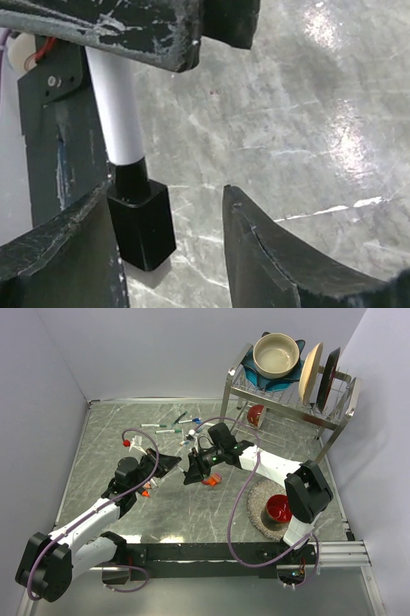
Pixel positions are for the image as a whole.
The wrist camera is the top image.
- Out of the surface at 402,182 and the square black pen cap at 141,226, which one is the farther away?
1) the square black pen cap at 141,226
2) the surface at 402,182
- 2
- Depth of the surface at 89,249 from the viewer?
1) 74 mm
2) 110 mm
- 2
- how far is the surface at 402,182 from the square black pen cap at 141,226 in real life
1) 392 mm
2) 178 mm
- 2
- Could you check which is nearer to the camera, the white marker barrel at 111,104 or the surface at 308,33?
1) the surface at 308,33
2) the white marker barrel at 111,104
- 2
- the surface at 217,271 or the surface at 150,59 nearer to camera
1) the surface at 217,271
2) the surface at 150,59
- 2
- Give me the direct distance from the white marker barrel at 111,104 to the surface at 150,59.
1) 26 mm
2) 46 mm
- 1
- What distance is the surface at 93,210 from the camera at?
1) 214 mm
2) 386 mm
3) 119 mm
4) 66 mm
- 3
